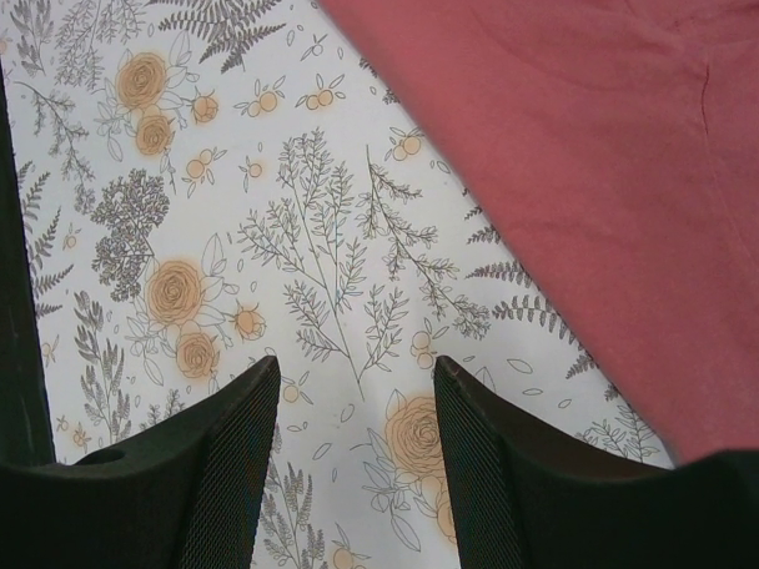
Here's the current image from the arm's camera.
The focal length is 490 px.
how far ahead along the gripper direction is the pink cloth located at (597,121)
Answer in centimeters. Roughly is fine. 14 cm
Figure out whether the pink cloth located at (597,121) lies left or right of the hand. right
